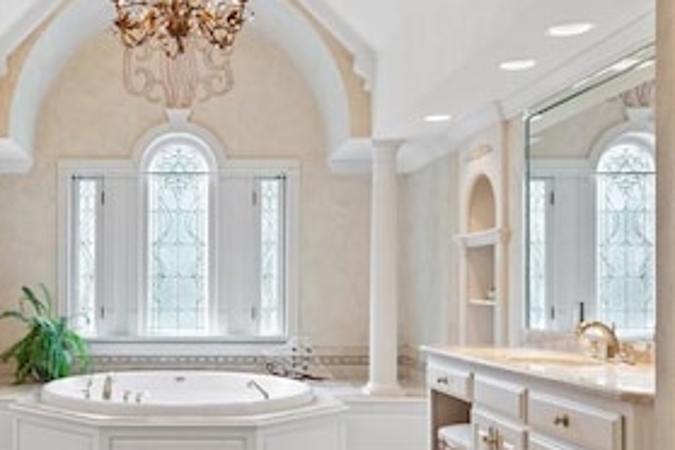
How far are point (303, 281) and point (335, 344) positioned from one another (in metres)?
0.58

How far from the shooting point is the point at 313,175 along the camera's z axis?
714 centimetres

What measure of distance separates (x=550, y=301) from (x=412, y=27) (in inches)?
67.5

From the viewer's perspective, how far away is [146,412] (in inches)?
178

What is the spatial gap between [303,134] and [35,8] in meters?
2.46

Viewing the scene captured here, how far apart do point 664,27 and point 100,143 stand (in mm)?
5471

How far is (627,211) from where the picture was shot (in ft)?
12.5

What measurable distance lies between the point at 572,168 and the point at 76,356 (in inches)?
153

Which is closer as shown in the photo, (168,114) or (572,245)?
(572,245)

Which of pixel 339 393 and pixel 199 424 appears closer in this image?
pixel 199 424

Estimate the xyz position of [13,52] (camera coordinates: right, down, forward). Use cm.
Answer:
(-223, -120, 567)

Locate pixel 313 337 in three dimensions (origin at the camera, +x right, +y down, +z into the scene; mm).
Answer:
(-214, 922, 7027)

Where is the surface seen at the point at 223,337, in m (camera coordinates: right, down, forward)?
(-0.94, 0.92, 6.92)

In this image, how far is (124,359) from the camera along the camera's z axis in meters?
6.69

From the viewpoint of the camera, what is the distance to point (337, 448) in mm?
5198

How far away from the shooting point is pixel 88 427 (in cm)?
448

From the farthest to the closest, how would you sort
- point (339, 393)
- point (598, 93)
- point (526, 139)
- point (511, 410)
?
point (339, 393)
point (526, 139)
point (598, 93)
point (511, 410)

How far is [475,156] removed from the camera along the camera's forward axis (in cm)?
566

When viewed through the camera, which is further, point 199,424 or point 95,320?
point 95,320

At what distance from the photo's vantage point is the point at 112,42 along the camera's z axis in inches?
269

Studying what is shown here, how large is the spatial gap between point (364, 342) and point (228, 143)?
77.5 inches

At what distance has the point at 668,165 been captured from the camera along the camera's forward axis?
2002mm

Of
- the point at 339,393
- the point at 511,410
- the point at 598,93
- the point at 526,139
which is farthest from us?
the point at 339,393
